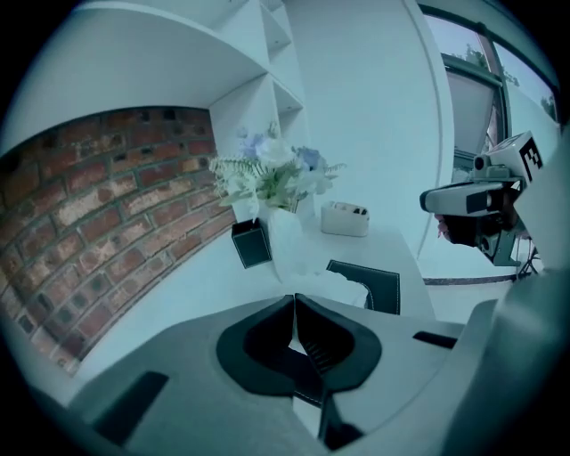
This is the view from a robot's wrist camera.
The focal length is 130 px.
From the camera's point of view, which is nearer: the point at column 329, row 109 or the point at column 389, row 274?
point at column 389, row 274
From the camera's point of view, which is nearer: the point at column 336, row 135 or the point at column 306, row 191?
point at column 306, row 191
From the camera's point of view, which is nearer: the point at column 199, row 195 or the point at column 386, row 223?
point at column 199, row 195
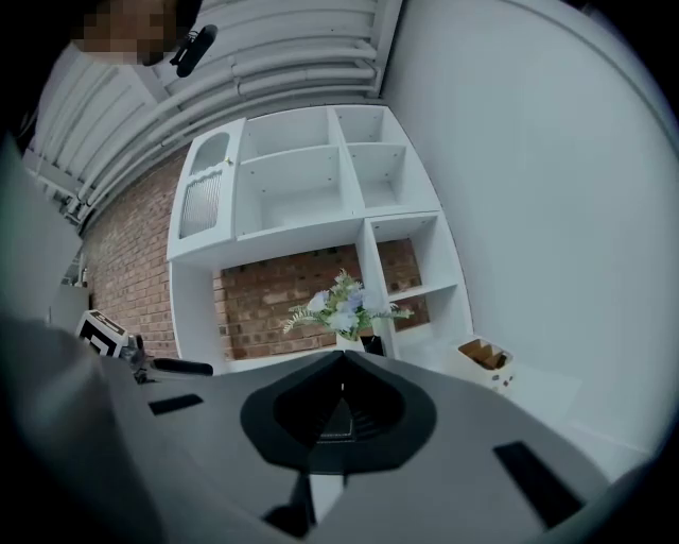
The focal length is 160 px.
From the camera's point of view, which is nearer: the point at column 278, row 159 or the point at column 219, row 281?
point at column 278, row 159
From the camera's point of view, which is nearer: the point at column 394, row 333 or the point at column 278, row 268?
point at column 394, row 333
